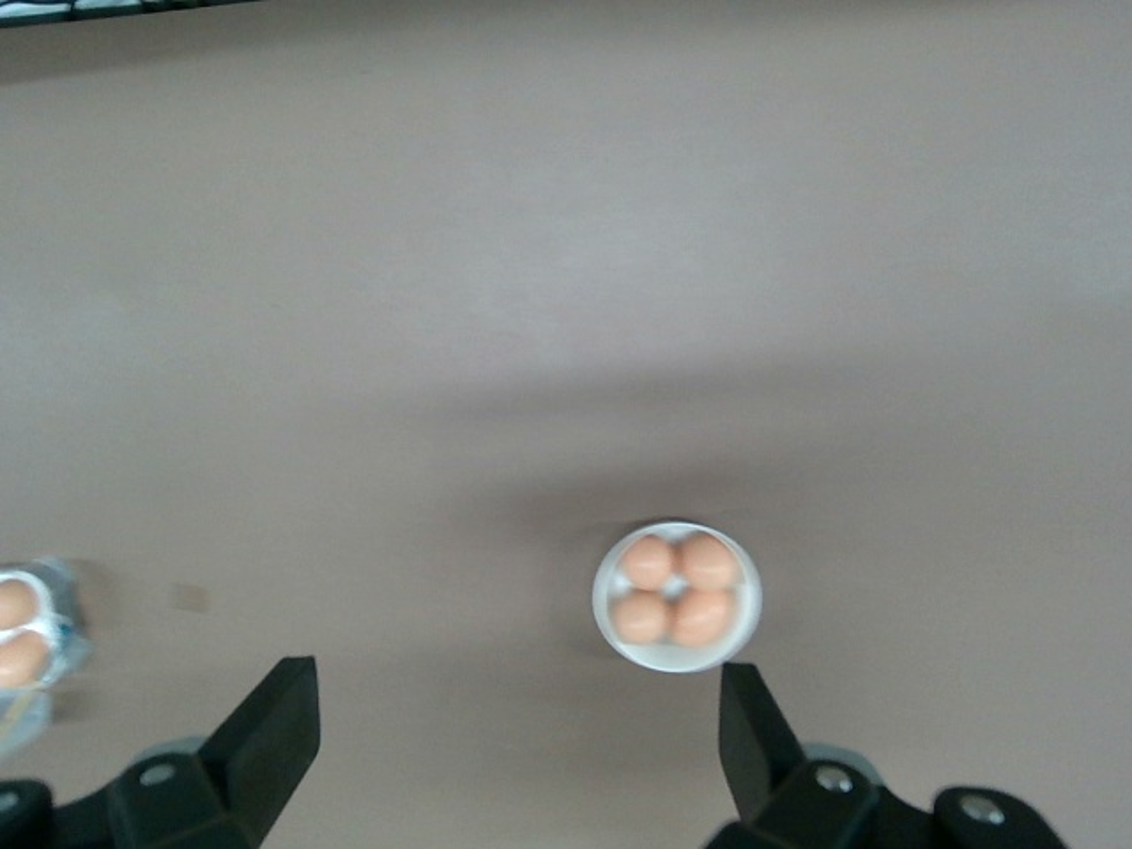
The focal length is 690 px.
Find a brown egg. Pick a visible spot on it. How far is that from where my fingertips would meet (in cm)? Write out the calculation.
Where the fingertips would meet: pixel (525, 676), depth ≈ 16.4 cm
Brown egg: pixel (704, 611), depth ≈ 51.0 cm
Forward = object depth - fingertip depth = 51.0 - 16.4 = 34.6 cm
Right of the fingertips ≈ 11.1 cm
Down from the fingertips ≈ 7.7 cm
Distance = √(forward² + right² + down²) = √(34.6² + 11.1² + 7.7²) = 37.1 cm
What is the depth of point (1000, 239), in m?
0.512
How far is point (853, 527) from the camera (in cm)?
54.9
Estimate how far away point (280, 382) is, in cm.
55.0
